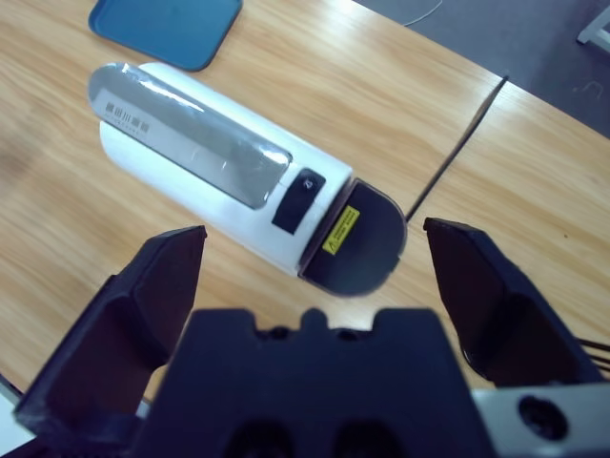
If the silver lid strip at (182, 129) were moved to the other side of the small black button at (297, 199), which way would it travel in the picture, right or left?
right

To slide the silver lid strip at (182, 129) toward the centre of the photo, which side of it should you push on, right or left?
left

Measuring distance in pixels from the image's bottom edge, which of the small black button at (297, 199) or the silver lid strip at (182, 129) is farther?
the silver lid strip

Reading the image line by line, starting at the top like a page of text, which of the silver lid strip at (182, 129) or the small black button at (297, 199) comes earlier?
the silver lid strip

